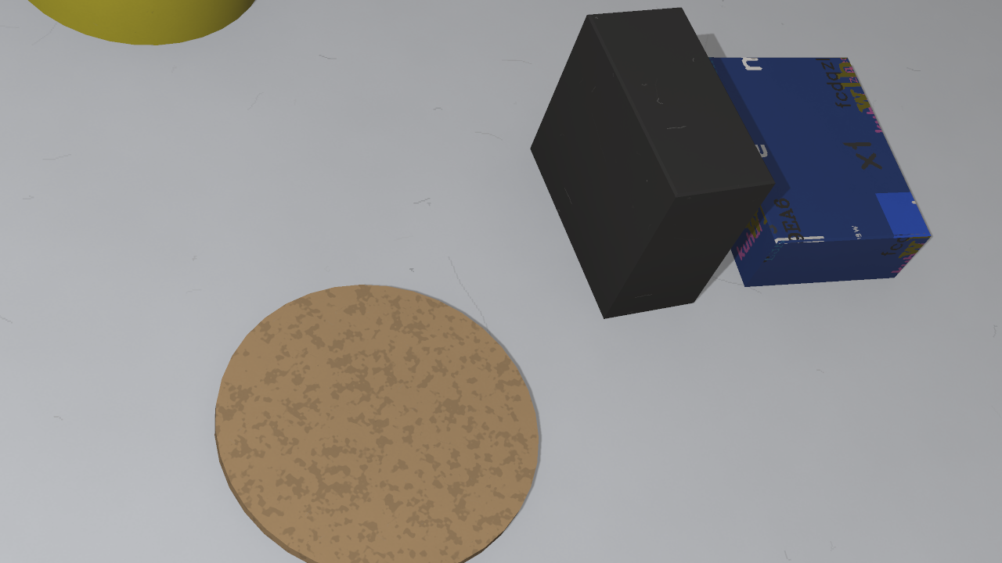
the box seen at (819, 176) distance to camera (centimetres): 50.1
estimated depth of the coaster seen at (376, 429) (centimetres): 42.5
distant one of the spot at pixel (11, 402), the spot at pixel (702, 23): spot at pixel (702, 23)
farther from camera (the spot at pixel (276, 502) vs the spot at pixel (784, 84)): spot at pixel (784, 84)
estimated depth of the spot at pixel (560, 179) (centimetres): 49.1
